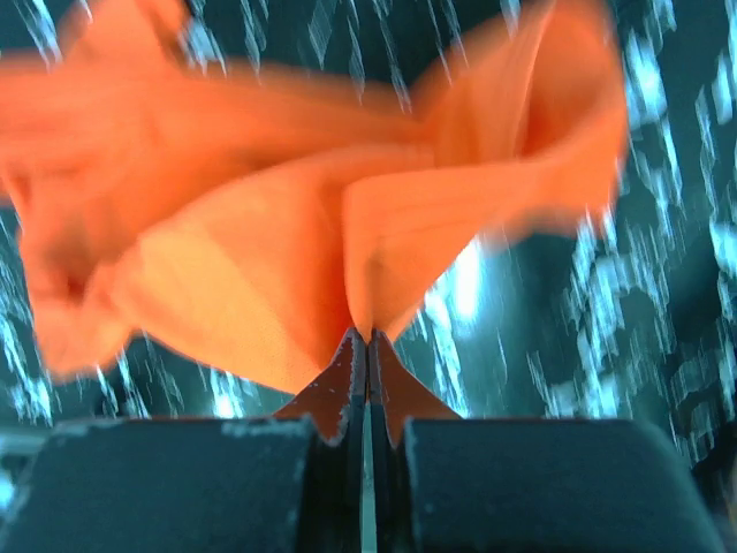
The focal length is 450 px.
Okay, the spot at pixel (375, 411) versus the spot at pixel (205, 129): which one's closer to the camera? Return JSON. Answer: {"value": "spot at pixel (375, 411)"}
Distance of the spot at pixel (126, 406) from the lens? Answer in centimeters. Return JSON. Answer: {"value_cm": 49.9}
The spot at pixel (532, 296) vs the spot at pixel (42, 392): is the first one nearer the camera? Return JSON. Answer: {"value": true}
